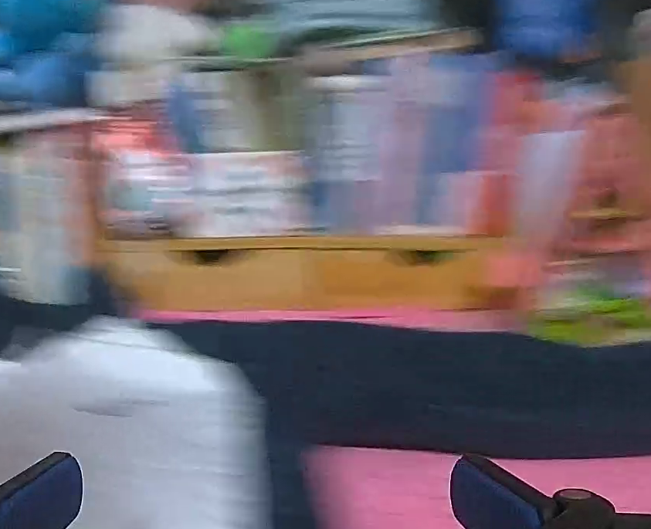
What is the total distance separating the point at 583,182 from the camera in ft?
1.636

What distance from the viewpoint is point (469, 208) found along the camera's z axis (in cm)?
70.6

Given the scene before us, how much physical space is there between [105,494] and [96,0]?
0.587 meters

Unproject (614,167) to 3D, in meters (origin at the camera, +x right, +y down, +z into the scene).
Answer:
(0.268, -0.094, 0.486)

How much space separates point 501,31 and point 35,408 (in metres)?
0.667

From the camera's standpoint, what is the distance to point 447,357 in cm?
38.4

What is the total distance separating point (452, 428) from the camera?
34.0 centimetres

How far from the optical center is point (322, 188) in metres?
0.661

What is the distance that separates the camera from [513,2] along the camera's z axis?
662 millimetres

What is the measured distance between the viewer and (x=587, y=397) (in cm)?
35.4

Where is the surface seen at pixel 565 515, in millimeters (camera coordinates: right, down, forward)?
(40, 40, 83)

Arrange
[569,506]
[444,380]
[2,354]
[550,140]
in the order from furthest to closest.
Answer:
[550,140]
[2,354]
[444,380]
[569,506]

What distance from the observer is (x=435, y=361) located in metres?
0.378

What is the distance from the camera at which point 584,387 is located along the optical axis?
1.190ft

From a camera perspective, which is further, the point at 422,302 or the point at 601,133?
the point at 422,302

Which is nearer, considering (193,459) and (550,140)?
(193,459)

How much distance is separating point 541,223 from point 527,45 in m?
0.228

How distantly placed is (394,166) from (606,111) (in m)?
0.267

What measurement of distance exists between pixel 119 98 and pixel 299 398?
46.7cm

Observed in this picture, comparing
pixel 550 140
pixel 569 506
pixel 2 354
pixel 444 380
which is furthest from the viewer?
pixel 550 140

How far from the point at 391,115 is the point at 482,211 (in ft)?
0.538

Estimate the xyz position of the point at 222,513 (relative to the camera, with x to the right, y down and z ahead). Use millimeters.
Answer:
(-46, 114, 246)

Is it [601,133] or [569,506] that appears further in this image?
[601,133]
